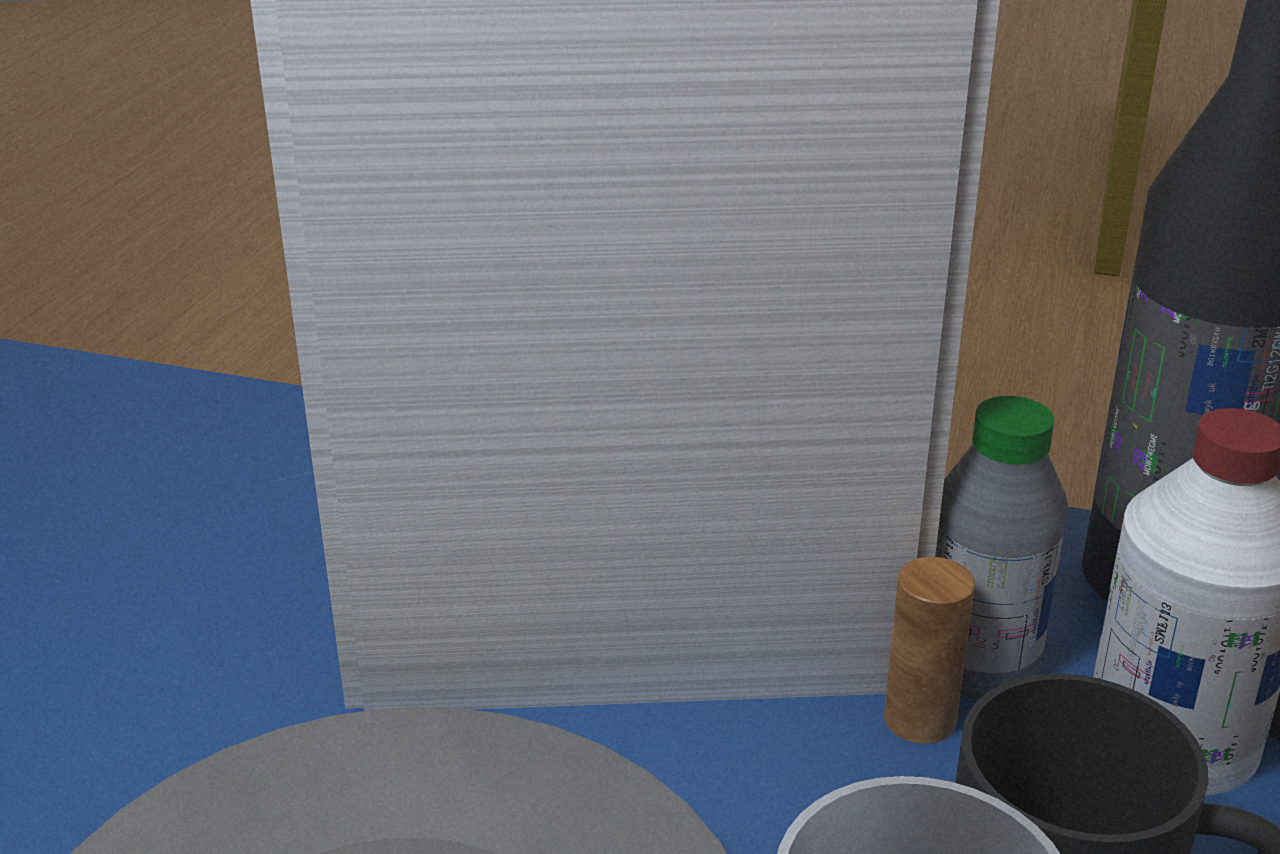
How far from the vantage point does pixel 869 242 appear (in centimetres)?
55.7

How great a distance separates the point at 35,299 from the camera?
230.3cm

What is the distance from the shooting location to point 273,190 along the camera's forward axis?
2634mm

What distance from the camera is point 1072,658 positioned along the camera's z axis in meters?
0.687

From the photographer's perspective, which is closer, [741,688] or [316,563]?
[741,688]

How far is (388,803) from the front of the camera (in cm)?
60.4

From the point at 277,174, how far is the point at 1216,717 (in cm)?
39.3

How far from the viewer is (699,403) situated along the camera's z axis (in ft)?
1.929

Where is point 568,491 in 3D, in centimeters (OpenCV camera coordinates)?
(-2.7, 2.5, 60.6)

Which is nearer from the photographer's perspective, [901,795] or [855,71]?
[901,795]

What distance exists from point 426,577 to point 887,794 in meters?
0.226

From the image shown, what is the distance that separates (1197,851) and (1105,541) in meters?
0.159

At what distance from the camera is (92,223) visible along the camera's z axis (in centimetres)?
252.6

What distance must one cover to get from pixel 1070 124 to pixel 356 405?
2.513m

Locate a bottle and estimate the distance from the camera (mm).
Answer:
(1005, 538), 620 mm

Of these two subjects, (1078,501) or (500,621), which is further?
(1078,501)

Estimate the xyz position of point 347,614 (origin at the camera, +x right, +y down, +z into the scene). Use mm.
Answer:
(-117, 75, 635)

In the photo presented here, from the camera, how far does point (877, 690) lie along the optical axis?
26.24 inches
